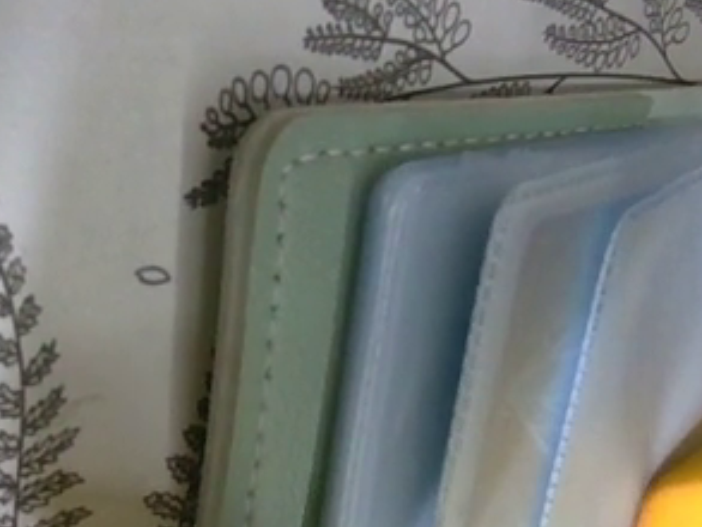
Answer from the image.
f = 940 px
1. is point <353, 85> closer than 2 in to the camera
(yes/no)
No
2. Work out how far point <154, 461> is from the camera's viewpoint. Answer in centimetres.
Close to 8.0 cm.
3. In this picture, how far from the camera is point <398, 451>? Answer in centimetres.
That's 9.7 cm.
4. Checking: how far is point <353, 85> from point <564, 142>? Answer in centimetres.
That's roughly 3.0 cm.
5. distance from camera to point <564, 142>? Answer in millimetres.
103 mm or so.
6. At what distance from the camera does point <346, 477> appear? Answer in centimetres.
Its depth is about 9.2 cm.
